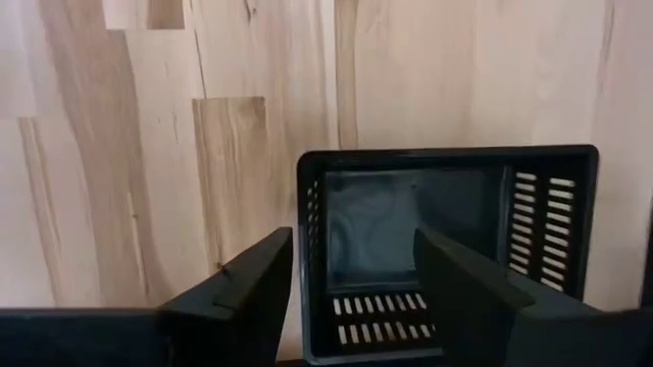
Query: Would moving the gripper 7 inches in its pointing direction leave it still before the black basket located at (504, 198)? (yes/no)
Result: No
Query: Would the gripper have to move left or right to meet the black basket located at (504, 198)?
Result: Right for the black basket located at (504, 198).
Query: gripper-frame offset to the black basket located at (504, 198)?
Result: Move the gripper 4.5 inches right, 1.3 inches down and 4.8 inches forward.
